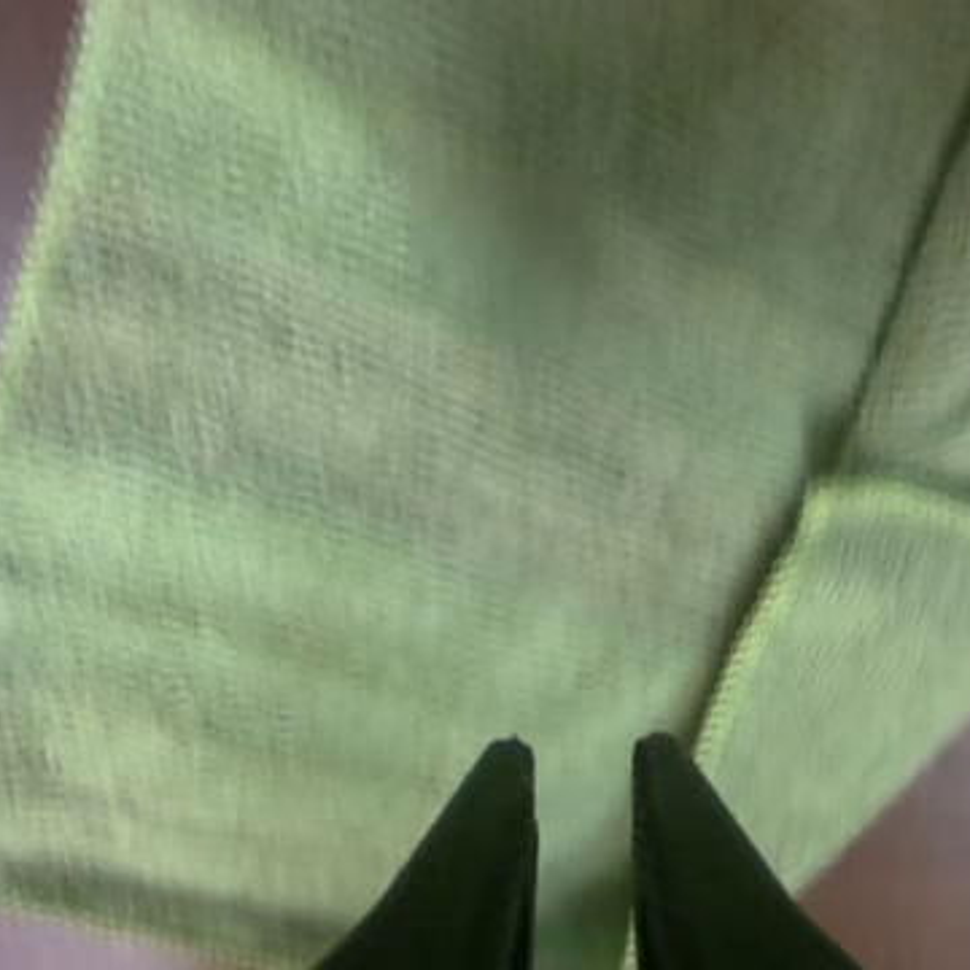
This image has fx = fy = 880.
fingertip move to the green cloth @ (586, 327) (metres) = right by 0.002 / up by 0.030 / forward by 0.088
